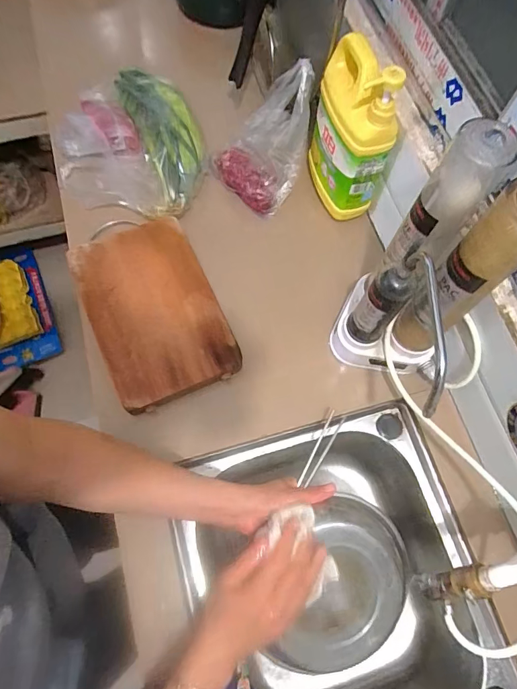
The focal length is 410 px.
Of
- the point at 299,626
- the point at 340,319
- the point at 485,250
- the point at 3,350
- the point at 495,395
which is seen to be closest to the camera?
the point at 485,250

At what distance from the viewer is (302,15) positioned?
0.627 m

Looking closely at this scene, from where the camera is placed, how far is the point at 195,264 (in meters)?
0.627

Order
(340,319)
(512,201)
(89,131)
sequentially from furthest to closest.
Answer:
(89,131) → (340,319) → (512,201)

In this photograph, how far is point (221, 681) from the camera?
15.20 inches

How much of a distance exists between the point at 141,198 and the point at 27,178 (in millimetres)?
820

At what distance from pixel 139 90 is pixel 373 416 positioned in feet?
2.209

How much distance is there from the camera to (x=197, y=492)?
0.461 metres

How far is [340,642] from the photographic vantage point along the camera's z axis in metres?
0.464

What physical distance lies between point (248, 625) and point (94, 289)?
48.6cm

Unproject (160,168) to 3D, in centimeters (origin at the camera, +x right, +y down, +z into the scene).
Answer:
(-15.8, -28.2, 67.9)

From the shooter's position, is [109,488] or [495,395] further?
[495,395]

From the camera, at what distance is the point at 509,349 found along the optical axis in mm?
496

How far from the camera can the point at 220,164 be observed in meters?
0.707

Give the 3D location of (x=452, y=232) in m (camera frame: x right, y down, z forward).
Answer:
(0.211, -0.120, 0.444)

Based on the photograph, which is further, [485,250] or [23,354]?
[23,354]

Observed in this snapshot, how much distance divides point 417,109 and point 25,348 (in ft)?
4.468

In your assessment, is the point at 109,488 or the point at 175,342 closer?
the point at 109,488

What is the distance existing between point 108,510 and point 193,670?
0.566ft

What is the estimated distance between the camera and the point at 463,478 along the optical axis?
55.6 cm

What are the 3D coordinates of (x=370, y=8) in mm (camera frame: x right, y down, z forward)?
(165, -489, 617)

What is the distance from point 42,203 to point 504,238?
1308mm

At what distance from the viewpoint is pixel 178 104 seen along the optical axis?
696 mm
